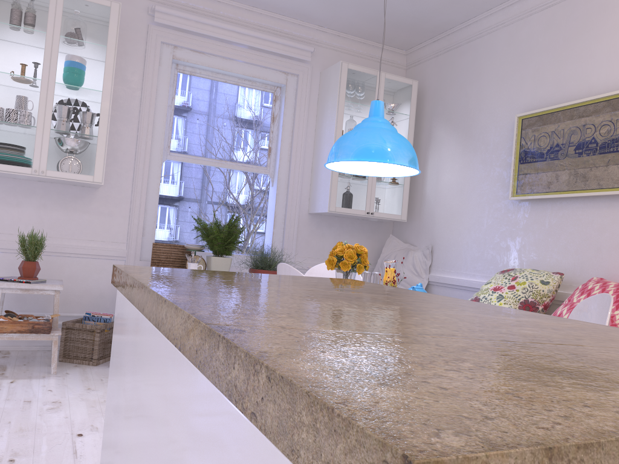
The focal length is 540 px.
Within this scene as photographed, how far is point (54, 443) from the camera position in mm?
2275

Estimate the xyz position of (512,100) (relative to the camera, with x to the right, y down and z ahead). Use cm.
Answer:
(154, -99, 405)

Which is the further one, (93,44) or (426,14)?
(426,14)

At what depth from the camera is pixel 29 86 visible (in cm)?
358

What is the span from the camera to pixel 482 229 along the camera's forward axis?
4221 millimetres

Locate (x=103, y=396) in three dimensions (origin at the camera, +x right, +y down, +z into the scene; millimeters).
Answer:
(-1142, 912, 2967)

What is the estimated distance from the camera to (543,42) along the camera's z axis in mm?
3846

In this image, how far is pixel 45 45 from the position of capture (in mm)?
3616

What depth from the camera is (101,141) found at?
149 inches

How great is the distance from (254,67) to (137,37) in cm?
100

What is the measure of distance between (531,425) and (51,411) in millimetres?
2877

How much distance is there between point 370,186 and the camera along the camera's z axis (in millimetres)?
4738

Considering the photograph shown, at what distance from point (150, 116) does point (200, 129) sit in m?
0.47

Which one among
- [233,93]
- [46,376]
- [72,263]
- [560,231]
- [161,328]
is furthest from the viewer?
[233,93]

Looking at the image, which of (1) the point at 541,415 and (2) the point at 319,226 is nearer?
(1) the point at 541,415

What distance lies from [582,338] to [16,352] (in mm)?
4022

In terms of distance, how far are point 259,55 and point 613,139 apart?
9.42 ft

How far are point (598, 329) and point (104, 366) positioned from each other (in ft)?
11.4

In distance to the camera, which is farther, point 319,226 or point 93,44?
point 319,226

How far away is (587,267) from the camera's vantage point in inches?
133

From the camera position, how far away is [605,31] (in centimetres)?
341

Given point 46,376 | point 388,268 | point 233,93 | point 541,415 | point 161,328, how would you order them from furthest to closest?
point 233,93, point 46,376, point 388,268, point 161,328, point 541,415

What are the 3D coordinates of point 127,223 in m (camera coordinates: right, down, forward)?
(-1.44, -0.06, 4.23)
